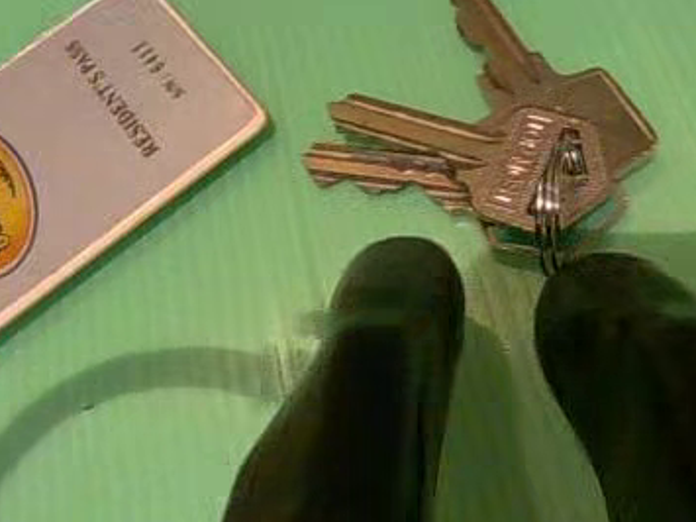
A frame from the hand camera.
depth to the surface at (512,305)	112 mm
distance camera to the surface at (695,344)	80 mm
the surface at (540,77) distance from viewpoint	121 mm
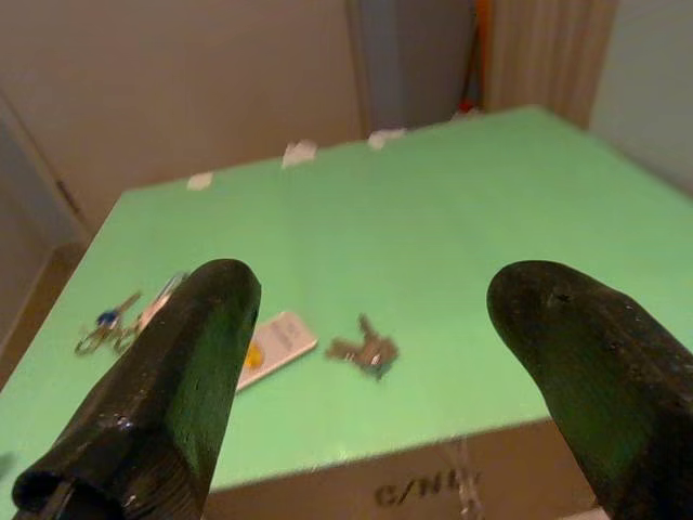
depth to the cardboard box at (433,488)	270 mm
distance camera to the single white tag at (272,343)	342 mm
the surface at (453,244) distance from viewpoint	413 mm
